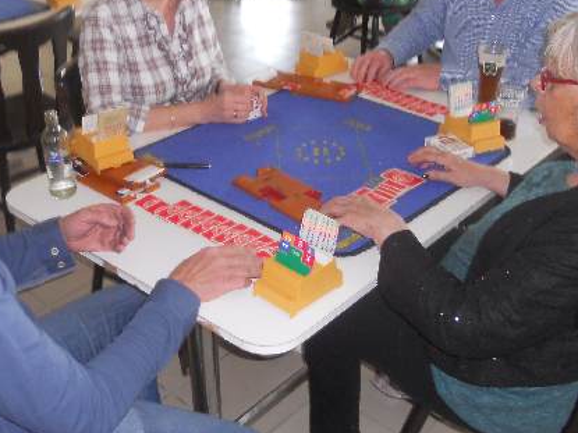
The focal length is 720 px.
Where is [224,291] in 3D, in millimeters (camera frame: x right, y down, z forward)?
(-115, 133, 1279)

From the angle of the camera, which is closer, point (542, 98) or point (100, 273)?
point (542, 98)

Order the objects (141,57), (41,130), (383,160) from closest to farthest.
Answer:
(383,160), (141,57), (41,130)

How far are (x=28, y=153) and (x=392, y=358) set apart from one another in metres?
2.50

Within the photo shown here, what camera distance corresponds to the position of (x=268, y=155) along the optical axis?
1727 mm

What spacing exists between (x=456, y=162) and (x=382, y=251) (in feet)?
1.32

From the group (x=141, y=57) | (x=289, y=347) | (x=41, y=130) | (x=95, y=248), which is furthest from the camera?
(x=41, y=130)

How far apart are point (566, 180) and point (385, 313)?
0.46m

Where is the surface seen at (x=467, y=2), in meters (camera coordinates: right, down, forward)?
(0.55, -0.67, 2.29)

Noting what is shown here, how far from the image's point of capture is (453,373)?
146 centimetres

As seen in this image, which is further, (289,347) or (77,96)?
(77,96)

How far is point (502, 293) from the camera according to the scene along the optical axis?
4.07ft

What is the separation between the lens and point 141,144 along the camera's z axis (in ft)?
5.91

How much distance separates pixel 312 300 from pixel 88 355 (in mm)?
533

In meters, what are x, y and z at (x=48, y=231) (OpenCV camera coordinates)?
(-0.50, 0.03, 1.46)

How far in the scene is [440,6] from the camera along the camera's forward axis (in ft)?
7.83

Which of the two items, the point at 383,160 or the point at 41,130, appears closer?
the point at 383,160

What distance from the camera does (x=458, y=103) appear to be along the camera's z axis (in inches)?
69.7

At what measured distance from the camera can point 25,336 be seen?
94 centimetres

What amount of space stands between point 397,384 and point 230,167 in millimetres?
617

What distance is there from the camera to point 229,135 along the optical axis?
1.82 m

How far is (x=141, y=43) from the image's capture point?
205 centimetres

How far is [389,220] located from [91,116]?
739mm
